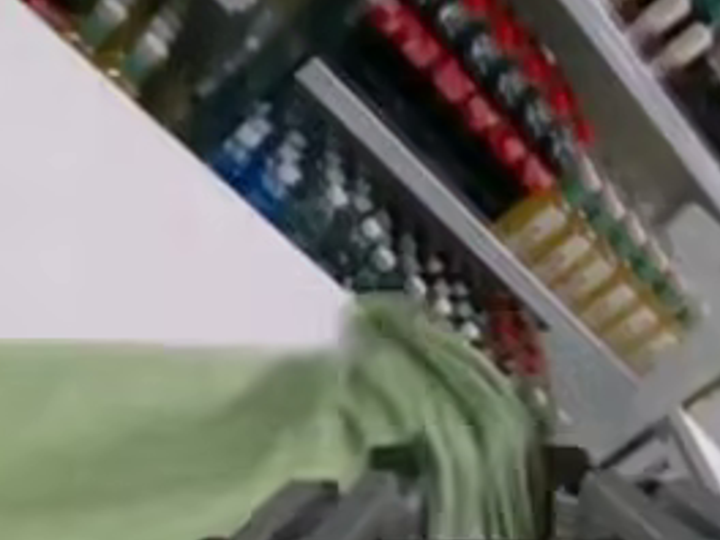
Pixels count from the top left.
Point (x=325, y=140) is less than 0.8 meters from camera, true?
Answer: no
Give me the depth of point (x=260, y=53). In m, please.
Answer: 1.162 meters
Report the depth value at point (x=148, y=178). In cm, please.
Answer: 50.4 centimeters
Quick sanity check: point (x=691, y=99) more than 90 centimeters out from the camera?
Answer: yes
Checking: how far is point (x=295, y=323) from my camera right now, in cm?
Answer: 54.1 centimeters
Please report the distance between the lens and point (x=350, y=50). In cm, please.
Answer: 129.1 centimeters
